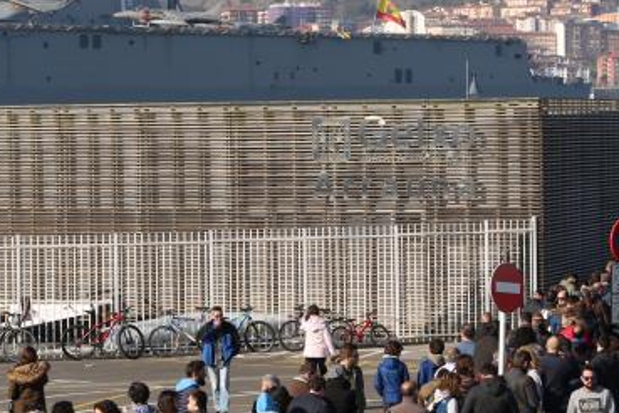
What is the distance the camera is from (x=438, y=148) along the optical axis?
1391 inches

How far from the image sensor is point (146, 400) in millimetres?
16578

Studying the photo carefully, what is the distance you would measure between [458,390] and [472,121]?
16.8 metres

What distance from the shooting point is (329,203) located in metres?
36.0

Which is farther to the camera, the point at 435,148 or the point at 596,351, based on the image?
the point at 435,148

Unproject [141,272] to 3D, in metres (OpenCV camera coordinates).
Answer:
(-2.82, 1.11, 34.68)

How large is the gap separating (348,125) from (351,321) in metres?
4.21

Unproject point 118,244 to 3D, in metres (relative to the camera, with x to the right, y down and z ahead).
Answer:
(-3.20, 0.63, 34.48)

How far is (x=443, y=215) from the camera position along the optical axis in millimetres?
35467

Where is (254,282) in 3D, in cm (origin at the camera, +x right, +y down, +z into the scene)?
(-92, 127, 3430)

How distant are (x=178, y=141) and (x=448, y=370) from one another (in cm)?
1832

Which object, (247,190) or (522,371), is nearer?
(522,371)

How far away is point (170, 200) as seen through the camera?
1456 inches

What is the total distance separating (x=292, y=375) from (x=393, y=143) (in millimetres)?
7621

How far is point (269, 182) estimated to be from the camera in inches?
1431

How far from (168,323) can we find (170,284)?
1.89 meters

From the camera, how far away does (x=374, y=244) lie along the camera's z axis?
3386 cm

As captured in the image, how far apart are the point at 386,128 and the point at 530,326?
42.0 feet

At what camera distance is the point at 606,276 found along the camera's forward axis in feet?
98.8

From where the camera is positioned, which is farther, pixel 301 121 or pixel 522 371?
pixel 301 121

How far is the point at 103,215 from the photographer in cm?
3724
